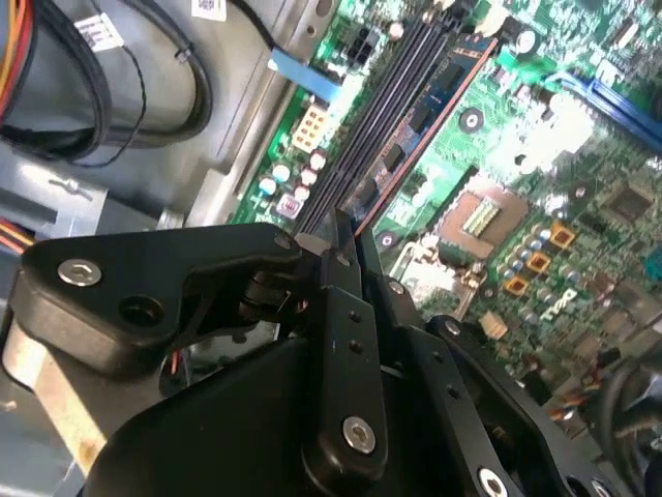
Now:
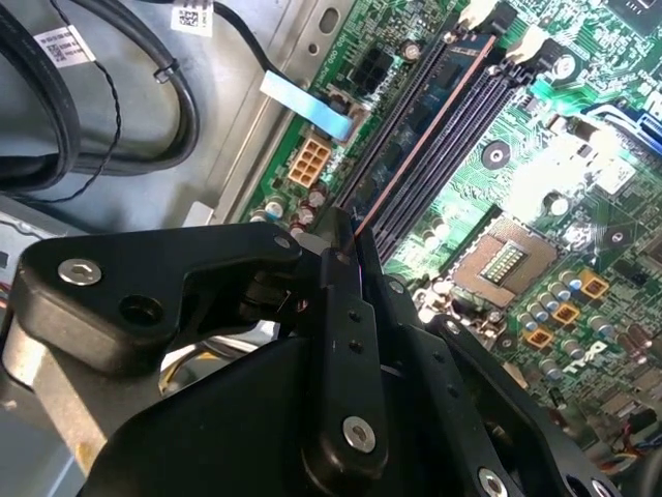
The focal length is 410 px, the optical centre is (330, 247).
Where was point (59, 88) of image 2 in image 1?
[96, 69]
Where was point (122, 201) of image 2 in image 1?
[145, 171]
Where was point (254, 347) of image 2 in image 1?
hidden
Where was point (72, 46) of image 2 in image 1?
[103, 32]
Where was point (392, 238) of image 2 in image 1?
[384, 198]
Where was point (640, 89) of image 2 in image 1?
[592, 60]
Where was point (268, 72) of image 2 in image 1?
[273, 51]
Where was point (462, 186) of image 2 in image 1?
[443, 149]
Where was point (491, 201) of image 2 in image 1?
[469, 162]
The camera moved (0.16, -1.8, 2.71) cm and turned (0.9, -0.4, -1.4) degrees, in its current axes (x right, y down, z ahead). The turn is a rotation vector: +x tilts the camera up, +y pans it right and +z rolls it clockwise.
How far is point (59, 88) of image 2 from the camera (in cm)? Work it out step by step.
Match in image 1: (96, 69)
Lens distortion: small
With the camera's turn undone = (96, 69) rotated by (-0.9, 0.4, 1.4) degrees = (106, 72)
Parallax in x = 106 − 59 = 47 px
Pixels from centre = 106 − 330 = -224 px
Depth = (focal length × move right − pixels from centre × move ahead) ÷ parallax = (410 × 0.16 − (-224) × 2.71) ÷ 47 = (65.6 − (-607.04)) ÷ 47 = 672.64 ÷ 47 = 14.3 cm
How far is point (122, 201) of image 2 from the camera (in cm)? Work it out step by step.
Match in image 1: (145, 171)
Lens distortion: small
With the camera's turn undone = (145, 171) rotated by (-0.9, 0.4, 1.4) degrees = (151, 173)
Parallax in x = 151 − 122 = 29 px
Pixels from centre = 151 − 330 = -179 px
Depth = (focal length × move right − pixels from centre × move ahead) ÷ parallax = (410 × 0.16 − (-179) × 2.71) ÷ 29 = (65.6 − (-485.09)) ÷ 29 = 550.69 ÷ 29 = 19.0 cm
